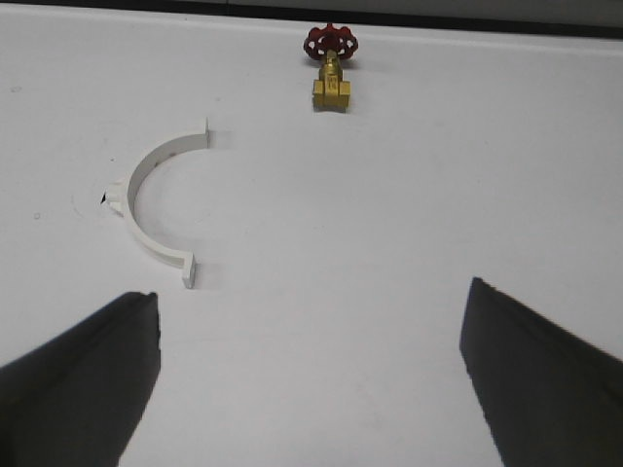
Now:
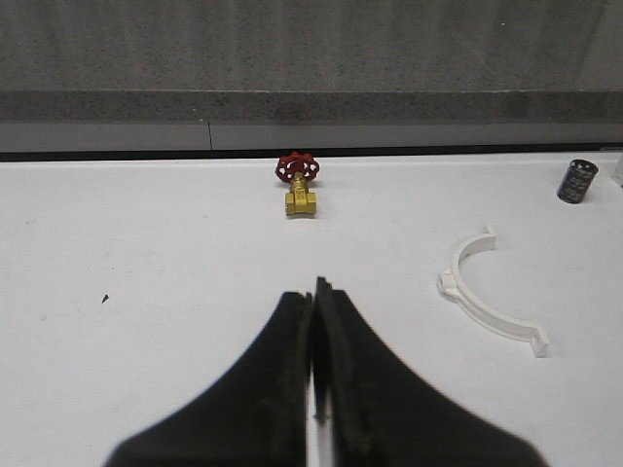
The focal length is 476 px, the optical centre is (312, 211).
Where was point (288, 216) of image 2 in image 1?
[315, 108]
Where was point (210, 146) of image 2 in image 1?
[226, 0]
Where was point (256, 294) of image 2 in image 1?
[272, 207]
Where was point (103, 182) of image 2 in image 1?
[98, 40]
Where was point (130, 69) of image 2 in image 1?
out of view
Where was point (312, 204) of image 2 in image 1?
[345, 97]
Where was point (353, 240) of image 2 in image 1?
[389, 147]
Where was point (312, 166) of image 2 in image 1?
[349, 43]
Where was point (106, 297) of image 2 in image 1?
[106, 196]
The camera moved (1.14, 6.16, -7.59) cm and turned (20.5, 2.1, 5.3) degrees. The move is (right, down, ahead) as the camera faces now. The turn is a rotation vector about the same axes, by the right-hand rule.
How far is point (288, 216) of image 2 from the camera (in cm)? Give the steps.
Match in image 1: (315, 108)
Lens distortion: small
Corrected for the turn = (315, 108) rotated by (-20.5, -2.1, -5.3) degrees = (296, 281)
Parallax in y = 281 − 216 = 65 px
Pixels from centre = 281 − 211 = 70 px
Depth = (focal length × move down − pixels from centre × move ahead) ÷ parallax = (476 × 6.16 − 70 × (-7.59)) ÷ 65 = (2932.16 − (-531.3)) ÷ 65 = 3463.46 ÷ 65 = 53.3 cm
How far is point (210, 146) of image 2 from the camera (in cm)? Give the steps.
Match in image 1: (226, 0)
Lens distortion: small
Corrected for the turn = (226, 0) rotated by (-20.5, -2.1, -5.3) degrees = (205, 190)
Parallax in y = 190 − 146 = 44 px
Pixels from centre = 190 − 211 = -21 px
Depth = (focal length × move down − pixels from centre × move ahead) ÷ parallax = (476 × 6.16 − (-21) × (-7.59)) ÷ 44 = (2932.16 − 159.39) ÷ 44 = 2772.77 ÷ 44 = 63.0 cm
